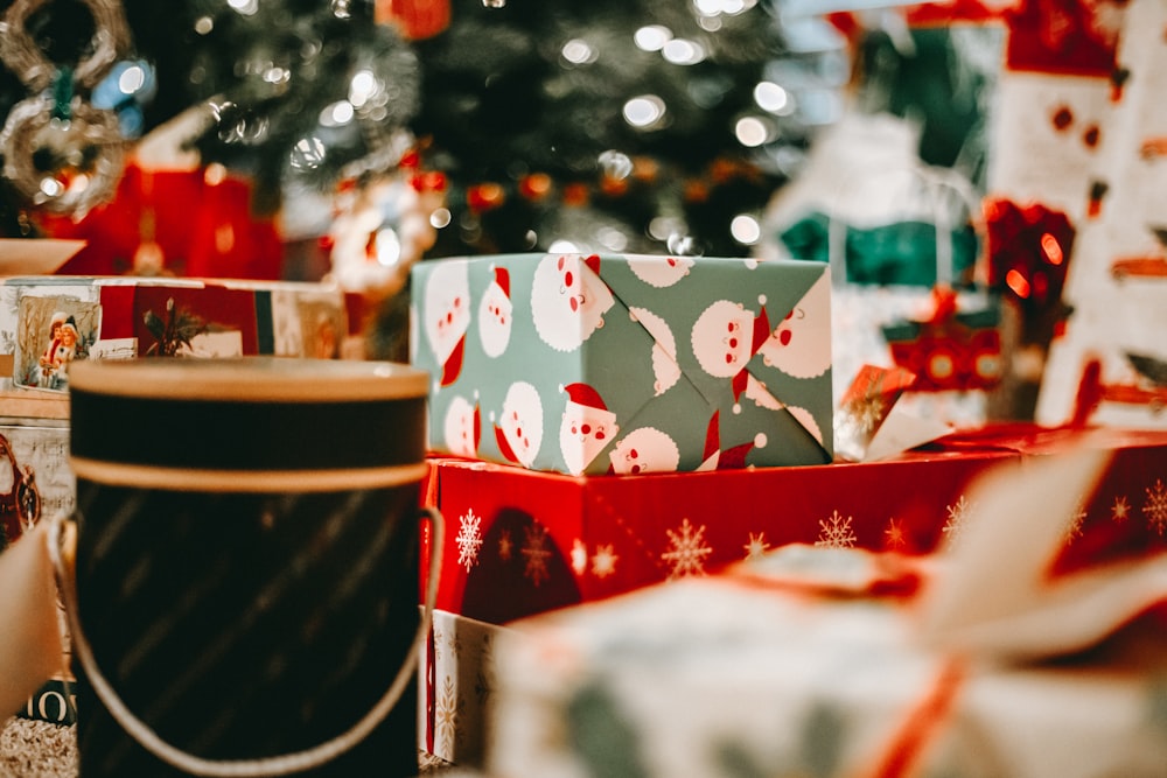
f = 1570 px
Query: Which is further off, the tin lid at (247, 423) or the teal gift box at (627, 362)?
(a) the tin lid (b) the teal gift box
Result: b
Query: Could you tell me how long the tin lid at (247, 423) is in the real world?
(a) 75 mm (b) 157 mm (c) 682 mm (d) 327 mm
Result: b
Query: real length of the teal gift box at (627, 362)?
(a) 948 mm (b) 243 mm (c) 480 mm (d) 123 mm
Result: b
